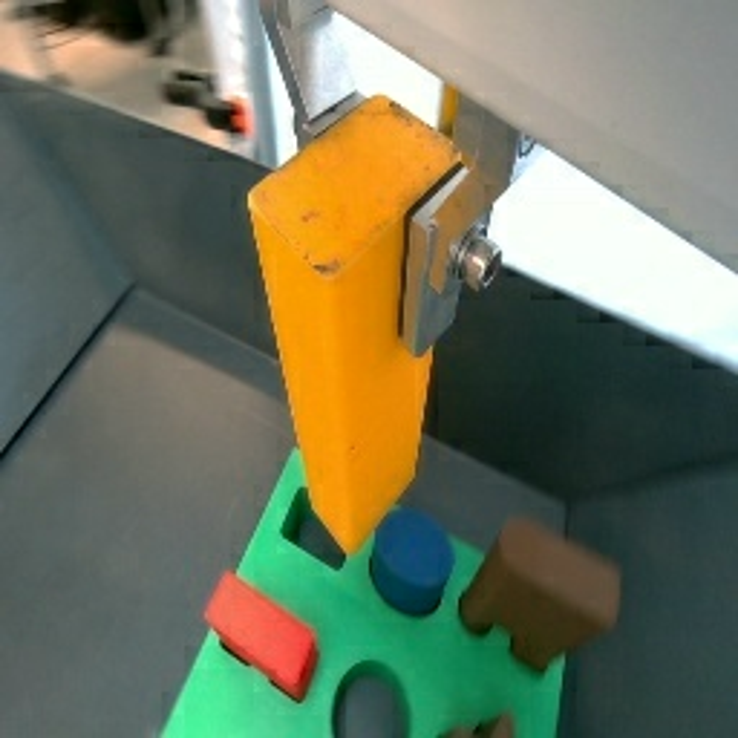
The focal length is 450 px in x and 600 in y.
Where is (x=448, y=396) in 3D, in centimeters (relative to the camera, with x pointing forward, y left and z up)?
(41.0, -8.0, -1.9)

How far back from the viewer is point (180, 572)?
376 mm

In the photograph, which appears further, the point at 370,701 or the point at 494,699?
the point at 370,701

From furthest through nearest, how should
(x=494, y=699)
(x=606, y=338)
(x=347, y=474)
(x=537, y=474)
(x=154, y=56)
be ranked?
(x=154, y=56) > (x=537, y=474) > (x=606, y=338) > (x=494, y=699) > (x=347, y=474)

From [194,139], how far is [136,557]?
27.4 cm

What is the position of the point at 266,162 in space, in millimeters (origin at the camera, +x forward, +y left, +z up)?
(461, 97, 159)

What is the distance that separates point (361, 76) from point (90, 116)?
0.839 feet

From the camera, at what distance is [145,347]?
47.7cm

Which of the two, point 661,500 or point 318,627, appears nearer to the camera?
point 318,627

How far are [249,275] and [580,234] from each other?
0.305 m

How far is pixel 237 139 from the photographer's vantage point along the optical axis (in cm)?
43.0

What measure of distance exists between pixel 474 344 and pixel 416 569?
155 mm

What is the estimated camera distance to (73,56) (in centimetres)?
218.5

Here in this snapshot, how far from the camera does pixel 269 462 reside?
423 millimetres

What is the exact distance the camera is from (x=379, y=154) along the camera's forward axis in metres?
0.130

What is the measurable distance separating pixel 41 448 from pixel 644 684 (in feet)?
1.698

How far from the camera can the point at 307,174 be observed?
12.7 cm

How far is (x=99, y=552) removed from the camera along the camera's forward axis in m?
0.381

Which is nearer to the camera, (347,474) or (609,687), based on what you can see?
(347,474)

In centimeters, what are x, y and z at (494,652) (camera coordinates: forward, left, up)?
(31.0, -9.3, -14.8)

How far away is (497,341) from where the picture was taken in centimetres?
36.5

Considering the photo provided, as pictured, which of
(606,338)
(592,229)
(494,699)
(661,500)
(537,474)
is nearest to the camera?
(494,699)

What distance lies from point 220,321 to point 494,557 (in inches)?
13.51
